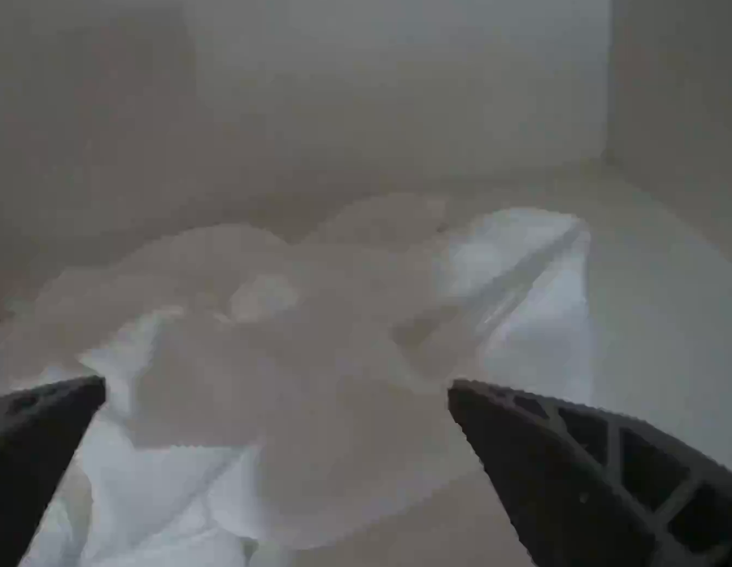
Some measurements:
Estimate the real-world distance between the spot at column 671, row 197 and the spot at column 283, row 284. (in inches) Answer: roughly 18.0 inches
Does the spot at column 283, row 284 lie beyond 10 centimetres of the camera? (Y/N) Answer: Y.
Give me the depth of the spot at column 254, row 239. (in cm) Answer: 37.1 centimetres from the camera.
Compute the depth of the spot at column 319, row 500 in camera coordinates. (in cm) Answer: Maybe 24.6 centimetres.
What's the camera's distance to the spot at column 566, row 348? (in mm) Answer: That's 372 millimetres.
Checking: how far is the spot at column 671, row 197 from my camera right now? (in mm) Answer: About 542 millimetres.
